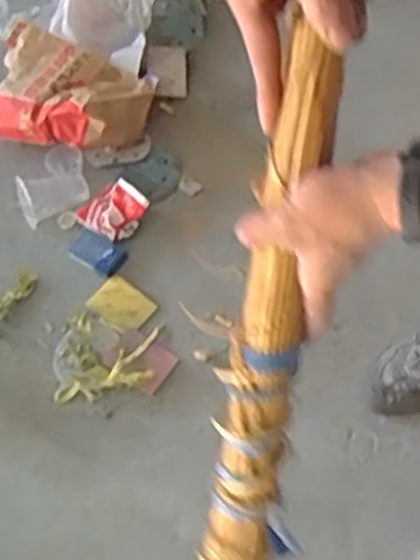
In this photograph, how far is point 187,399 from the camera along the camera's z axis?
1153 mm

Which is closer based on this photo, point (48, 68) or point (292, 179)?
point (292, 179)

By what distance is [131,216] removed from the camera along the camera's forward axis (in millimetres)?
1307

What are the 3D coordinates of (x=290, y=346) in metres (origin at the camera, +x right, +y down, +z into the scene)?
(0.060, 0.049, 0.543)

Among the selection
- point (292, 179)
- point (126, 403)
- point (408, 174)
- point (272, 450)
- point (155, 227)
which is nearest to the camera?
point (408, 174)

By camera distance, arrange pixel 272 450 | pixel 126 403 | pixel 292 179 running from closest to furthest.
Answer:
pixel 292 179 → pixel 272 450 → pixel 126 403

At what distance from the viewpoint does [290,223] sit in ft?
1.535

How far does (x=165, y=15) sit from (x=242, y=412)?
1.110 meters

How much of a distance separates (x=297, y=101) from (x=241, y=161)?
0.909 m

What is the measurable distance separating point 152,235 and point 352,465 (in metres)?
0.523

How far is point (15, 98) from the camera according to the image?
4.476ft

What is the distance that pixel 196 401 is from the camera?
1.148 metres

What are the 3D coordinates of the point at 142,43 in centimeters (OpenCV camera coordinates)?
(-12.1, -44.1, 145.4)

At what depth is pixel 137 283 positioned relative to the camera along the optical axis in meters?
1.275

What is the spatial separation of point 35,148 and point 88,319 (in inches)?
14.71

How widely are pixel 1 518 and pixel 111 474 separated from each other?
0.170 meters

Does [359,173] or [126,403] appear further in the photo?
[126,403]

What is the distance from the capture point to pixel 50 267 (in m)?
1.305

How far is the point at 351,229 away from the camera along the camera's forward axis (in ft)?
1.480

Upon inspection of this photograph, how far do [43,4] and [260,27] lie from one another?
1.244 metres

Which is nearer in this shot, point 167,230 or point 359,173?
point 359,173

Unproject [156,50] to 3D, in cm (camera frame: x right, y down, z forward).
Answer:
(-9.6, -43.3, 146.3)

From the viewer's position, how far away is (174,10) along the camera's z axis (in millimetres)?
1497
